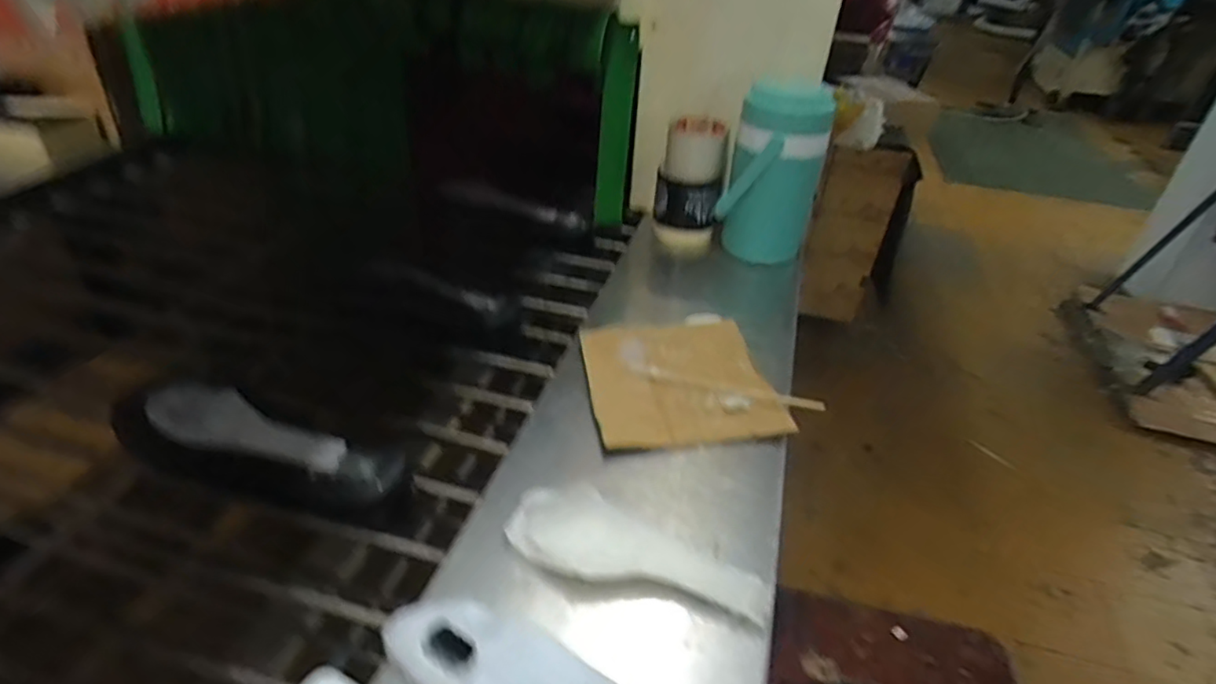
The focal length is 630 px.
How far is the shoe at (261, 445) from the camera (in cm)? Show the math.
Edges: (113, 407), (411, 500)
Physical size across the line of sight ≈ 26.8 cm
Size in the image = √((411 - 113)² + (500 - 407)²) = 312 px
Depth = focal length × physical size / size in the image = 630 × 26.8 / 312 = 54.1 cm
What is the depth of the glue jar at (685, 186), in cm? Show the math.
Edges: (701, 115), (676, 254)
Physical size across the line of sight ≈ 19.7 cm
Size in the image = √((701 - 676)² + (254 - 115)²) = 141 px
Depth = focal length × physical size / size in the image = 630 × 19.7 / 141 = 88.0 cm
